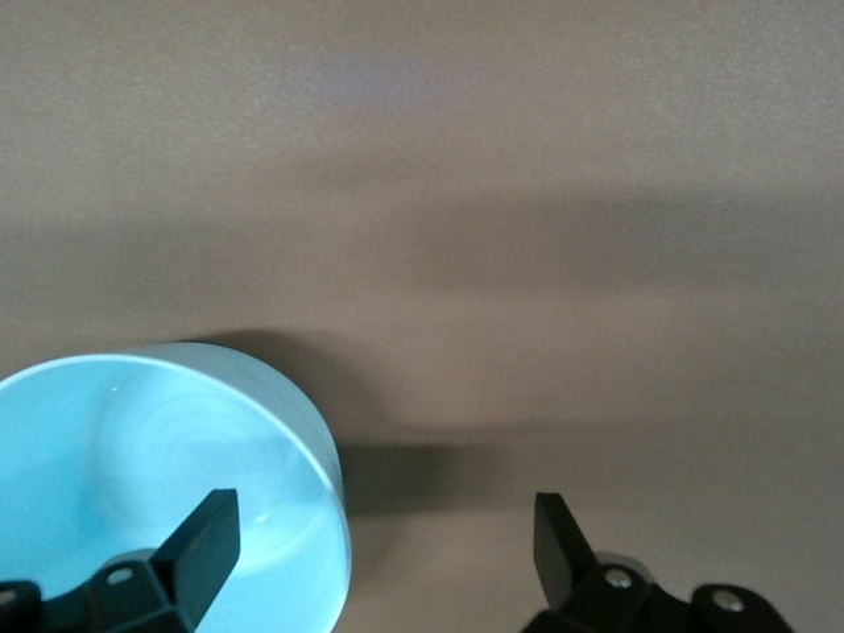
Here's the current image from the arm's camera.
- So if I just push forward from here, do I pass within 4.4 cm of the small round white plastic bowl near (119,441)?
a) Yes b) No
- b
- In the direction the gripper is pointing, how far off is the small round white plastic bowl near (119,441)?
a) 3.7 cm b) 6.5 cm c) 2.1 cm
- c
